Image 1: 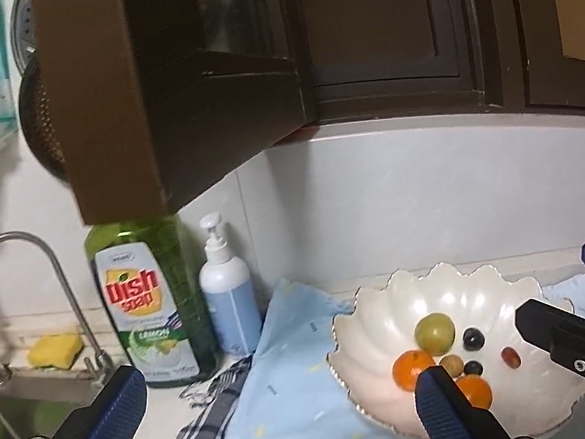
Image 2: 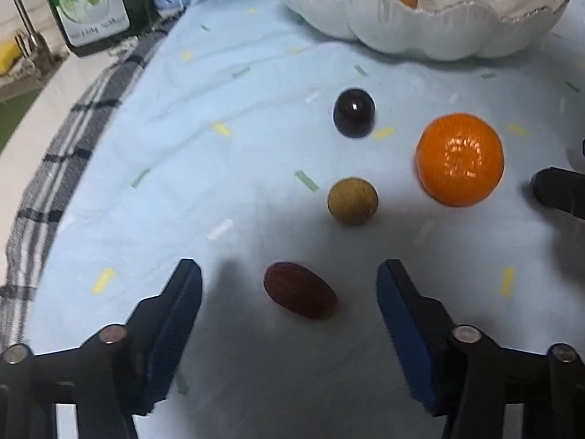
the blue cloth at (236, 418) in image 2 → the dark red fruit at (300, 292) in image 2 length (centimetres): 5.6
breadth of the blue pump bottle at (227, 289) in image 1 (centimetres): 5.7
